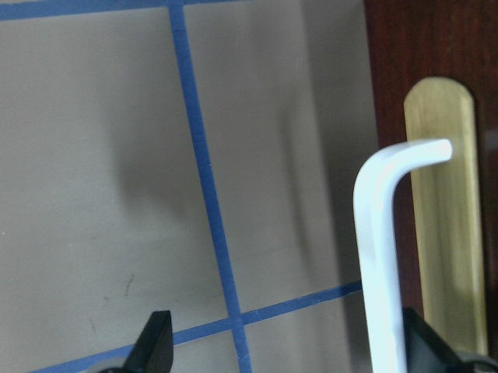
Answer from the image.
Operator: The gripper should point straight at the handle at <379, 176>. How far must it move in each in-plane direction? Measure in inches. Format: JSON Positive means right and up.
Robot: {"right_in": 1.4, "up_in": 2.5}
